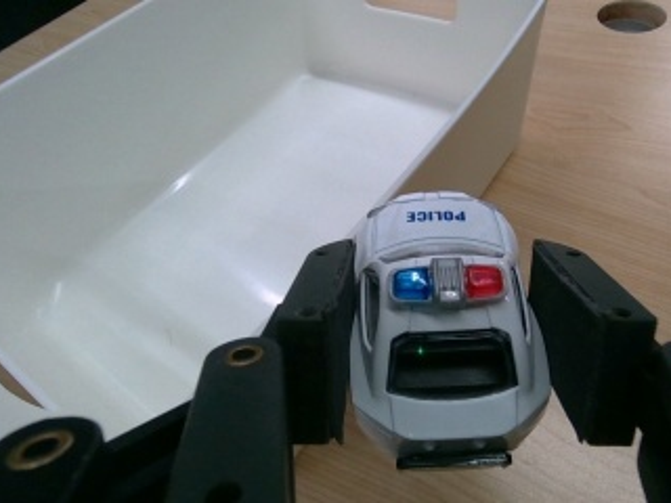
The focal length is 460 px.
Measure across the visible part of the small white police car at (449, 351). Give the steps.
Actual size ≈ 5.3 cm
Edges: (449, 193), (449, 466)
Apparent size = 466 - 193 = 273 px
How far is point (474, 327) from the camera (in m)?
0.08
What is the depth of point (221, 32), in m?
0.28
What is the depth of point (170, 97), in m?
0.28
